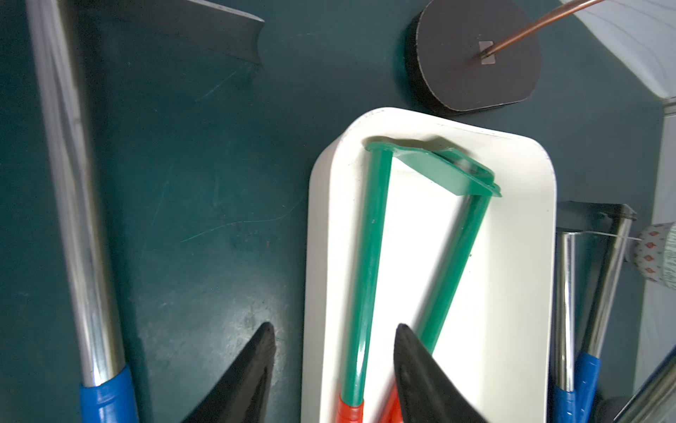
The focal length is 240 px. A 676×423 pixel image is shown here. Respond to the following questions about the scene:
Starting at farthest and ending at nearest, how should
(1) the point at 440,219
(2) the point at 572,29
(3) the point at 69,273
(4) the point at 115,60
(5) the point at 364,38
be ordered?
(2) the point at 572,29 → (1) the point at 440,219 → (5) the point at 364,38 → (4) the point at 115,60 → (3) the point at 69,273

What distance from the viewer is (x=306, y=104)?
0.223 meters

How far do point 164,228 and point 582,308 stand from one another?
2.091 feet

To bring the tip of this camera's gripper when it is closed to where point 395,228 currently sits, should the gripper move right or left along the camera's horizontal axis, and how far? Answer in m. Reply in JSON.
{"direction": "right", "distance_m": 0.066}

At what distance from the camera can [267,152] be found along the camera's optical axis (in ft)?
0.689

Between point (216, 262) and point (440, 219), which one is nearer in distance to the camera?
point (216, 262)

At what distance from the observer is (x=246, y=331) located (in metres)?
0.206

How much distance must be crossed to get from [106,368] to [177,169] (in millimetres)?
132

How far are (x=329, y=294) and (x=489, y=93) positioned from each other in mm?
300

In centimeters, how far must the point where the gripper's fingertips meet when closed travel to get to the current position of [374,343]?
18.3

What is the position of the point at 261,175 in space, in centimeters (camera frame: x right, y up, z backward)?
(-6.4, 2.4, -20.8)

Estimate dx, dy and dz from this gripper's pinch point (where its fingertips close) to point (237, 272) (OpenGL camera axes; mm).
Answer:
(-83, -4, -107)

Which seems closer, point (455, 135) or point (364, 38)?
point (455, 135)

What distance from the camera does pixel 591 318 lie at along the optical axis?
1.338ft

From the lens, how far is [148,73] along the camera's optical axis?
177 millimetres

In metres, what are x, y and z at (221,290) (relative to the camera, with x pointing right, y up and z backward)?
(-0.094, -0.067, -0.198)

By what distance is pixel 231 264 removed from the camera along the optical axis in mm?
200

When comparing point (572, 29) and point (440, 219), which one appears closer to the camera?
point (440, 219)

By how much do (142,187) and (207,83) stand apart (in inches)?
3.58

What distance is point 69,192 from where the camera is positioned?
145 millimetres

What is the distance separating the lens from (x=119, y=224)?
172 mm

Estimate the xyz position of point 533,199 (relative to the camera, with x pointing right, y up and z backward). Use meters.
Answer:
(0.215, 0.005, -0.255)

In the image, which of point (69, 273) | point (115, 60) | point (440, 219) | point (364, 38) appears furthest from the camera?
point (440, 219)

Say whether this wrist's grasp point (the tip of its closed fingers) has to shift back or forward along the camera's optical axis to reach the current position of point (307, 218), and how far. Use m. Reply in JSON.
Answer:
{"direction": "forward", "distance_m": 0.129}

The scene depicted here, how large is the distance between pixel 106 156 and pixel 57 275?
82mm

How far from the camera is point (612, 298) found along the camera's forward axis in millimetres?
402

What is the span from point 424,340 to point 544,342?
0.119 meters
